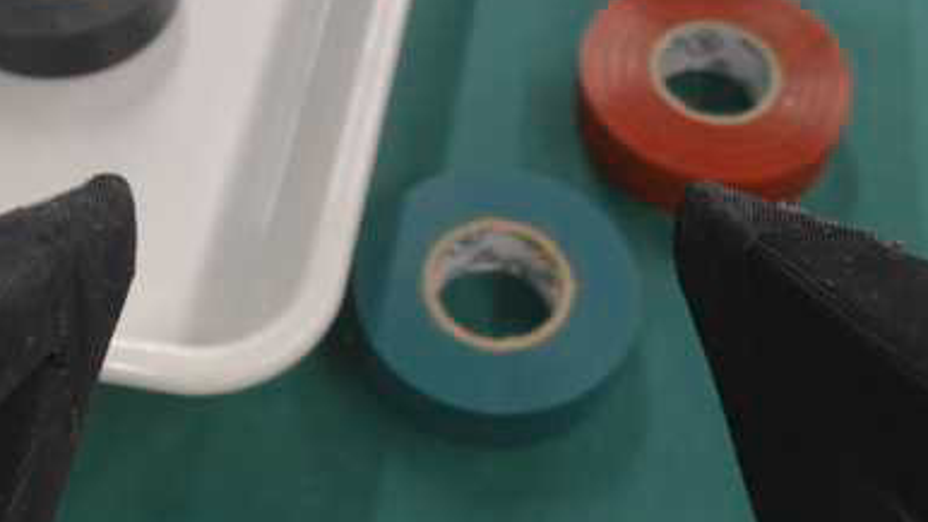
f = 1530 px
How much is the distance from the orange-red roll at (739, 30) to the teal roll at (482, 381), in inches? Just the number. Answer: 5
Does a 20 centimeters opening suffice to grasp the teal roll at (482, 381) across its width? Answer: yes
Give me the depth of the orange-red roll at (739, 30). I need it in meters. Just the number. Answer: 0.42
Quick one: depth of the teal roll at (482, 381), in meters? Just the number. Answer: 0.35
